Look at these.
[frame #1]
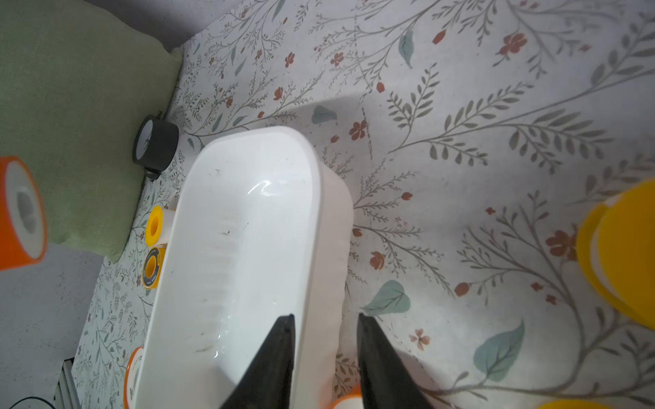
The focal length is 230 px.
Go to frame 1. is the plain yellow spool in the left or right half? left
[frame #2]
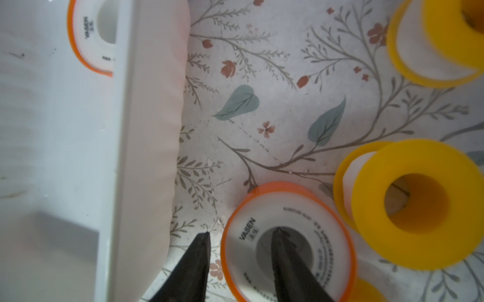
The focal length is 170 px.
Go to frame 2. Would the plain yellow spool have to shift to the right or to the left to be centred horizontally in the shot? left
